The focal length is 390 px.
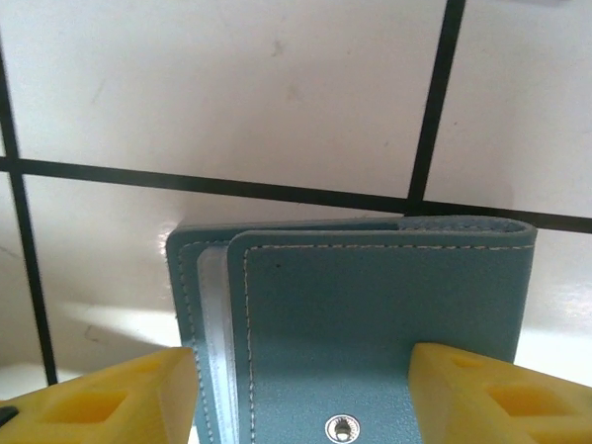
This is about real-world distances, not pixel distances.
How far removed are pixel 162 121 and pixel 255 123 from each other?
0.072 ft

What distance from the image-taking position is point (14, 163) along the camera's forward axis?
0.097 meters

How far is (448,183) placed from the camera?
3.63 inches

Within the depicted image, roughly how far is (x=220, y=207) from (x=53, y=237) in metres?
0.047

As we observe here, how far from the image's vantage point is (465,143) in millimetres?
89

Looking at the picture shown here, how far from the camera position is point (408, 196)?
9.4 cm

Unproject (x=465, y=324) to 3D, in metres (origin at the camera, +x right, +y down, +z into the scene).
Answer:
(0.037, 0.022, 0.084)

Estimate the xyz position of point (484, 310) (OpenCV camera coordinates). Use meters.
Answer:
(0.040, 0.019, 0.083)

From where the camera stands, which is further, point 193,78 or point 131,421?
point 193,78

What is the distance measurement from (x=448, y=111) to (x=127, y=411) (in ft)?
0.282

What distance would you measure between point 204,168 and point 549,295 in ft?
0.310

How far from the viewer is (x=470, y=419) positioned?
0.207ft

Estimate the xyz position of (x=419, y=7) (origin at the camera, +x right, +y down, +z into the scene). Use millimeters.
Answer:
(25, -44, 79)

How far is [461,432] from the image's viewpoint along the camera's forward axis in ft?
0.220

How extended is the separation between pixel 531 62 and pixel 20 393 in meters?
0.171

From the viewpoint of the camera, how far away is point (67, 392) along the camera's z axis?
0.070m

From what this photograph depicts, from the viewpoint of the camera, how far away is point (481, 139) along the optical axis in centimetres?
8.8

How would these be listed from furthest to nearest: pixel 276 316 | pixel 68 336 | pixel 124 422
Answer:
pixel 68 336
pixel 276 316
pixel 124 422

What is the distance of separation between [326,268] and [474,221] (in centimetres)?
3.7

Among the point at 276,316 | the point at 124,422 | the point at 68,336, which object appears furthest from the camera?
the point at 68,336

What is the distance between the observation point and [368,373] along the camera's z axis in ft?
0.292

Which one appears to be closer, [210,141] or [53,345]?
[210,141]
